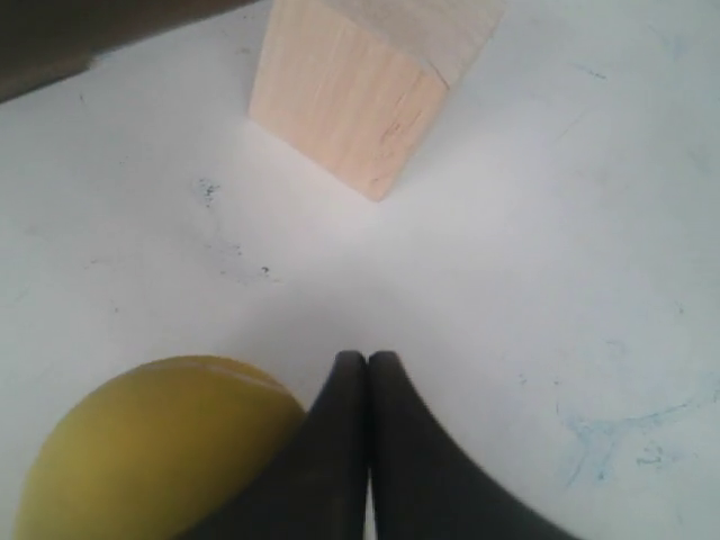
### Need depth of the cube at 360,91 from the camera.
I'd estimate 17.7 centimetres.

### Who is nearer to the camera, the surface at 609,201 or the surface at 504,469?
the surface at 504,469

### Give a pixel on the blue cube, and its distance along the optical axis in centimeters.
There isn't a blue cube in this view.

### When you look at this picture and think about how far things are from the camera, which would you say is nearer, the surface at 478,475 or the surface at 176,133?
The surface at 478,475 is closest.

